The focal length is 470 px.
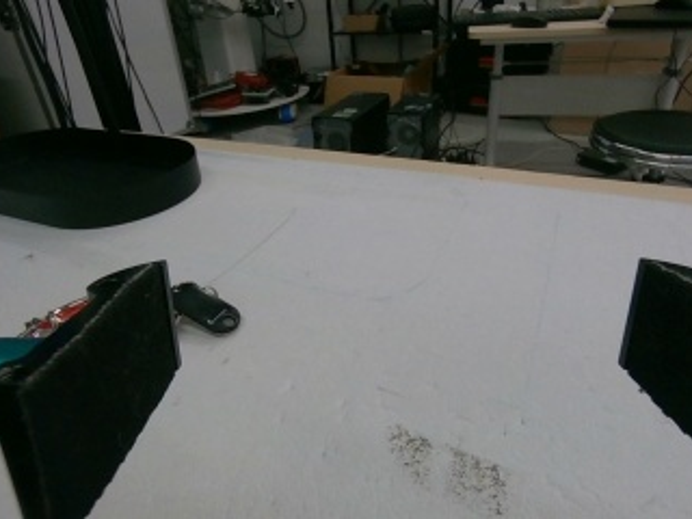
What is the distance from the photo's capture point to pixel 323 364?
0.24 meters

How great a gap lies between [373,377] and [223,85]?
2.96 m

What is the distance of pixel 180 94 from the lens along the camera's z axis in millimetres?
2597

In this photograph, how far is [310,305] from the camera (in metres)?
0.29

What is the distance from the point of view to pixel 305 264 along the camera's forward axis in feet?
1.07

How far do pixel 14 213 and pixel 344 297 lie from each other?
1.104 ft

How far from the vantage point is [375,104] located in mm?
1870

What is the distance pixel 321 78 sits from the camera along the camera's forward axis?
10.119 feet

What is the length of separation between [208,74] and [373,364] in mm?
3029

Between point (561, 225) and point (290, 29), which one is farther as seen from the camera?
point (290, 29)

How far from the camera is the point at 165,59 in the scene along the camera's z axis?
8.097 ft

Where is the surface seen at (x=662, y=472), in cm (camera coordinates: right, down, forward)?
(12.5, 8.4, 18.3)

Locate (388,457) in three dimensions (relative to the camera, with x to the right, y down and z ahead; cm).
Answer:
(1.8, 8.3, 19.6)

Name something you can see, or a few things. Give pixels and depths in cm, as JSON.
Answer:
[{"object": "black fob", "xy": [208, 310], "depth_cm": 27.1}]

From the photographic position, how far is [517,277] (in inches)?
11.74

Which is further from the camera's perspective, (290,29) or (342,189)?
(290,29)

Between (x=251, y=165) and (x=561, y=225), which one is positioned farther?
(x=251, y=165)

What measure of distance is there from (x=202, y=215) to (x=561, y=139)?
7.976ft
